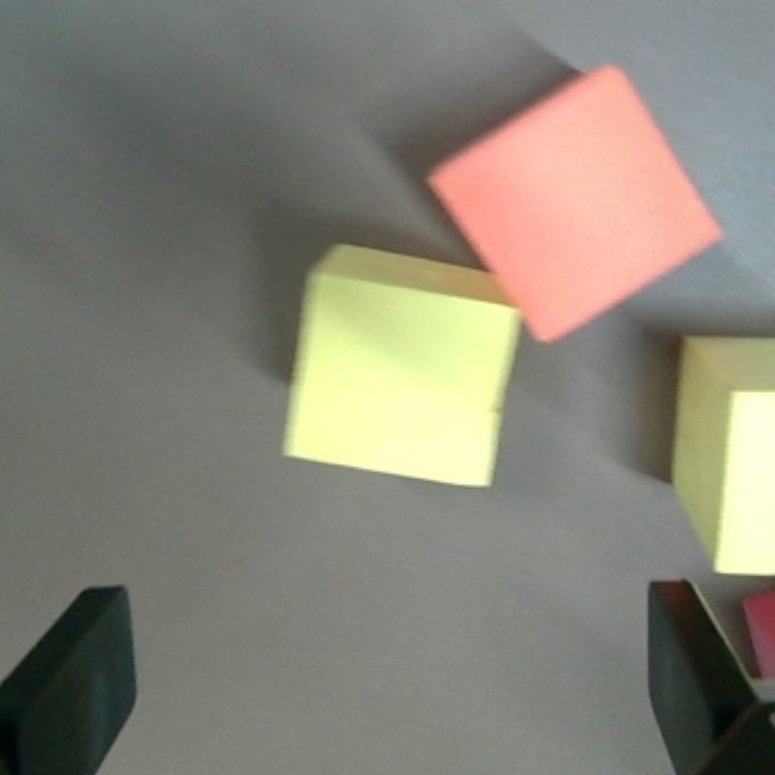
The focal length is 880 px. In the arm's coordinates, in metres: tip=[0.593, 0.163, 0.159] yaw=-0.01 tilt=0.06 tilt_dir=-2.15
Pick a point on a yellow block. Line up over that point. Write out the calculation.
Yellow block: pixel (406, 341)
Spot straight below the gripper: (422, 414)
Offset right in the image ≈ -0.004 m
Offset up in the image ≈ 0.023 m
Image right, in the arm's axes = (cos(yaw), sin(yaw)) = (cos(-0.01), sin(-0.01)) = (1.000, -0.010)
Image up, in the arm's axes = (-sin(yaw), cos(yaw)) = (0.010, 1.000)
Move = offset right × image right + offset up × image up = -0.004 × (1.000, -0.010) + 0.023 × (0.010, 1.000) = (-0.004, 0.023) m
New position = tip + move = (0.593, 0.163) + (-0.004, 0.023) = (0.589, 0.186) m
Distance to move = √((-0.004)² + 0.023²) = 0.023 m
Already lined up (within 0.02 m)? 0.023 ≥ 0.02, so no
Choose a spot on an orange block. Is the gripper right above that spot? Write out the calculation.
Orange block: pixel (572, 200)
Spot straight below the gripper: (422, 414)
Offset right in the image ≈ 0.045 m
Offset up in the image ≈ 0.065 m
Image right, in the arm's axes = (cos(yaw), sin(yaw)) = (cos(-0.01), sin(-0.01)) = (1.000, -0.010)
Image up, in the arm's axes = (-sin(yaw), cos(yaw)) = (0.010, 1.000)
Move = offset right × image right + offset up × image up = 0.045 × (1.000, -0.010) + 0.065 × (0.010, 1.000) = (0.046, 0.065) m
New position = tip + move = (0.593, 0.163) + (0.046, 0.065) = (0.639, 0.228) m
Distance to move = √(0.046² + 0.065²) = 0.080 m
Lined up (within 0.02 m)? 0.080 ≥ 0.02, so no
